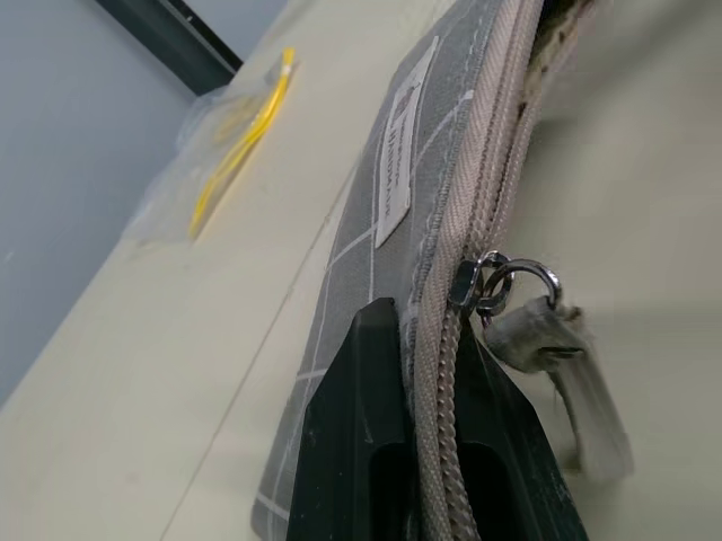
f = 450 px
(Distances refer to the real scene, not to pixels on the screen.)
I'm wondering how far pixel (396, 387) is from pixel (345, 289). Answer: 75 millimeters.
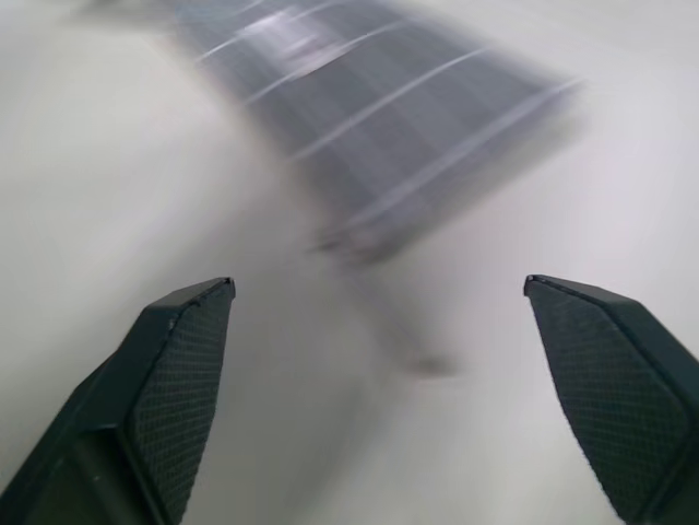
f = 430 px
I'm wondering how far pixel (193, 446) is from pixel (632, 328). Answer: 76 millimeters.
